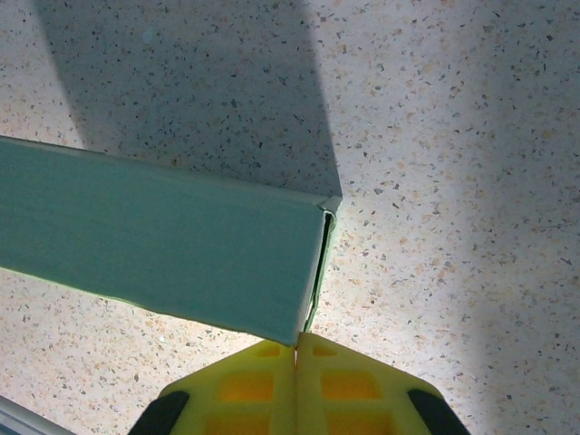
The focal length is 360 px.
**The paper box at pixel (154, 236) is how far from pixel (372, 269)? Measure in meters.**
0.133 m.

**Check which of the paper box at pixel (154, 236) and pixel (485, 326) is farther from the camera.**
Pixel (485, 326).

**How far is pixel (372, 269) from me, looking through this camera? Measure in meters.**
0.196 m.

**Could you estimate how far pixel (343, 397) is from the camera? Measure in meters.**
0.071 m.

**Pixel (58, 70) is how far from the camera? Measure in meters.**
0.237 m.

